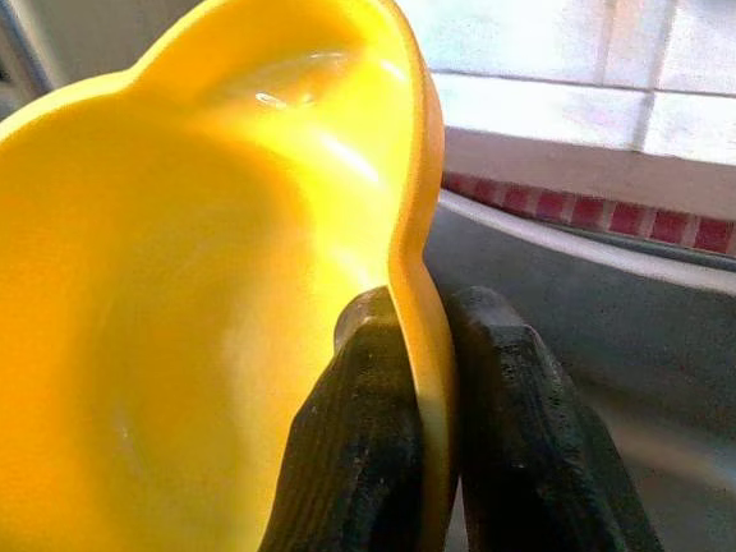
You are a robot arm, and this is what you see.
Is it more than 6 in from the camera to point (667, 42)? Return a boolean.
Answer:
True
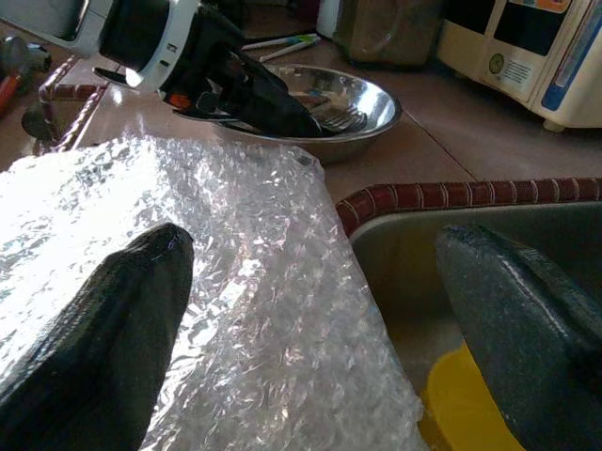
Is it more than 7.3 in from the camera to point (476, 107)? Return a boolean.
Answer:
True
